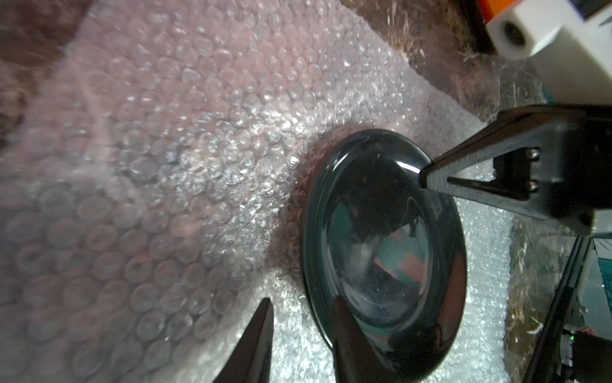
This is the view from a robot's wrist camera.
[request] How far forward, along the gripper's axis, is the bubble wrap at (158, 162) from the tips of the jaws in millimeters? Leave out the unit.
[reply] 33
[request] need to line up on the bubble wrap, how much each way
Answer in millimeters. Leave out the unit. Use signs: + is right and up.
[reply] -68, 51
